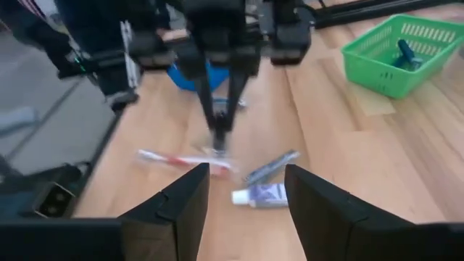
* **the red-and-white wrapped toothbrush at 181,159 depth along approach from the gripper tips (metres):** 0.217
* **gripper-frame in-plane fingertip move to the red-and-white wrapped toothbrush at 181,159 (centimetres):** left: 8.3, then down: 10.6
